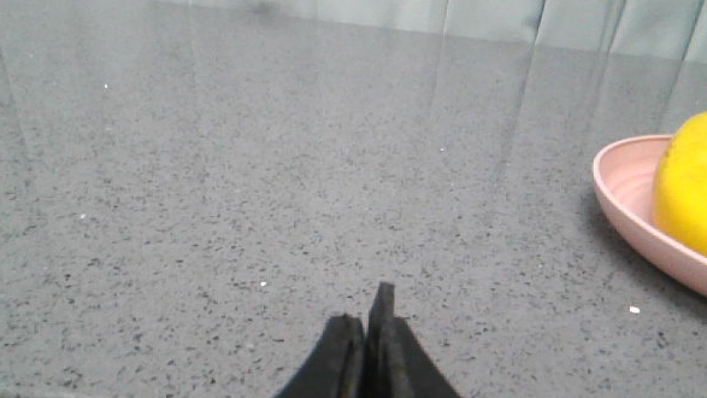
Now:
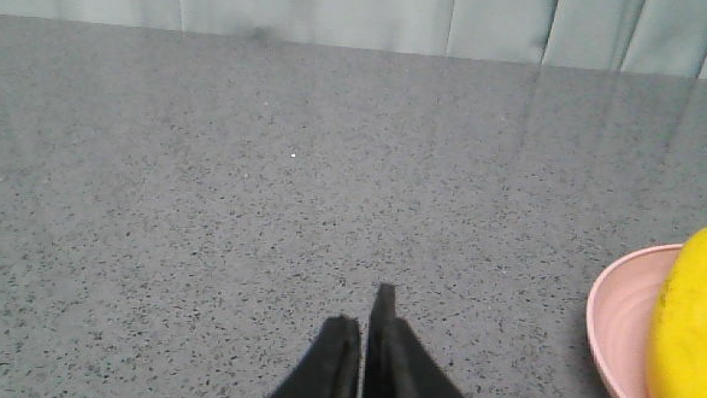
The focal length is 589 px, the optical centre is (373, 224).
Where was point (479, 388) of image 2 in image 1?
[488, 232]
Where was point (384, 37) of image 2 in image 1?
[384, 15]
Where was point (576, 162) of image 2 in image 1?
[572, 103]
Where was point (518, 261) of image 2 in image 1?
[521, 157]
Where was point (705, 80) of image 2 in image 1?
[690, 62]
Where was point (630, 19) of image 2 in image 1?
[618, 1]
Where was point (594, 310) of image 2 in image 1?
[599, 171]
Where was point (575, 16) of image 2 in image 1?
out of view
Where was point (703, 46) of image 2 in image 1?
[688, 30]
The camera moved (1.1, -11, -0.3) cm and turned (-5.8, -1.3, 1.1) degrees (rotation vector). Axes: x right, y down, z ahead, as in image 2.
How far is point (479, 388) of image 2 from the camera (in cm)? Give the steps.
Match in image 1: (488, 232)
Lens distortion: small
With the camera's turn undone = (488, 232) rotated by (5.8, 1.3, -1.1) degrees = (502, 170)
Shift in y = 170 - 388 = -218 px
Pixels from centre = 170 - 224 = -54 px
Depth = (focal length * move down - pixels from centre * move ahead) / shift = (589 * (-11) - (-54) * (-0.3)) / (-218) = (-6479 - 16.2) / (-218) = -6495.2 / (-218) = 29.8 cm
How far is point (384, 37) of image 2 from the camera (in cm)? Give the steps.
Match in image 1: (384, 15)
Lens distortion: small
With the camera's turn undone = (384, 15) rotated by (5.8, 1.3, -1.1) degrees = (393, -55)
Shift in y = -55 - 37 = -92 px
Pixels from centre = -55 - 224 = -279 px
Depth = (focal length * move down - pixels from centre * move ahead) / shift = (589 * (-11) - (-279) * (-0.3)) / (-92) = (-6479 - 83.7) / (-92) = -6562.7 / (-92) = 71.3 cm
